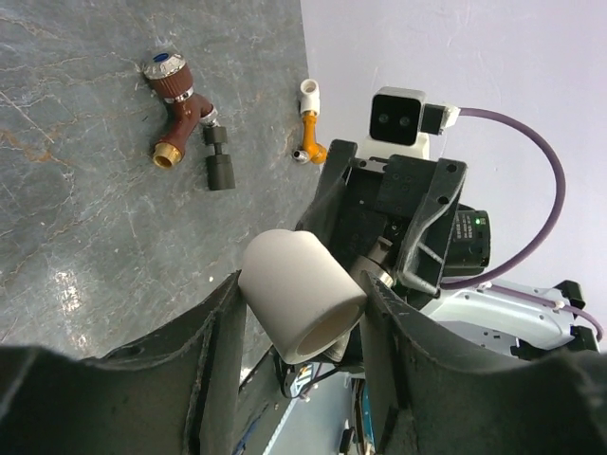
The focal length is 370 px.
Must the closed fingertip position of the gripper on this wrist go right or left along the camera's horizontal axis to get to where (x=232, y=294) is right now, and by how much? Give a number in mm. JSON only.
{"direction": "left", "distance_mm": 23}

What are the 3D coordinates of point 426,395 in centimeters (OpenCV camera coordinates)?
(2.1, 3.0, 6.7)

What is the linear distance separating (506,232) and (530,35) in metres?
0.384

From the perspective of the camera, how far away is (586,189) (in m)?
0.722

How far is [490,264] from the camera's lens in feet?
2.671

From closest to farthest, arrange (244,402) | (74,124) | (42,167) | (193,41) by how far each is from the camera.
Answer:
(42,167), (74,124), (193,41), (244,402)

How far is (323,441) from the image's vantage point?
2.474 feet

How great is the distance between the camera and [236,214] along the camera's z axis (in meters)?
0.483

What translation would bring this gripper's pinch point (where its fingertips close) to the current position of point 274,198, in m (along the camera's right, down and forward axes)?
(-0.053, -0.067, 0.448)

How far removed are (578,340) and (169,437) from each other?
48.4 centimetres

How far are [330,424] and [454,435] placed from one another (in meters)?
0.836

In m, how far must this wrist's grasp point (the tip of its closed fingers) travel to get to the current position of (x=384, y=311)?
0.052

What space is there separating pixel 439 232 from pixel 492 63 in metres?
0.618

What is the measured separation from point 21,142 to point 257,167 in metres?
0.330

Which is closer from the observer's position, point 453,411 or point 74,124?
point 453,411

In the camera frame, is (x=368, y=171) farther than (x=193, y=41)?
No

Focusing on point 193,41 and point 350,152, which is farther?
point 193,41

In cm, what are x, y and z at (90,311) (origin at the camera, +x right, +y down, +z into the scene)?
(-16.3, 6.2, 27.5)

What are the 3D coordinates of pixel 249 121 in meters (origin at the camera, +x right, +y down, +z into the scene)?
(-0.084, -0.152, 0.527)

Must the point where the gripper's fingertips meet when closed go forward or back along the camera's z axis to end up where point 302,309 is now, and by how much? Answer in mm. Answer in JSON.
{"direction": "back", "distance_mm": 43}

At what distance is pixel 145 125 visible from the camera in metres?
0.337

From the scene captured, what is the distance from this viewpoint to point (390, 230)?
10.82 inches

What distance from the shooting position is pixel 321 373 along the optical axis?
0.743 metres

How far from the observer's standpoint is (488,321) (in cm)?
43.0

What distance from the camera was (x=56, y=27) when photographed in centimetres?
25.9

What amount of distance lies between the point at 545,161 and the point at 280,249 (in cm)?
79.0

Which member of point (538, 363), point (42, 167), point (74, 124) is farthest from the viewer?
point (74, 124)
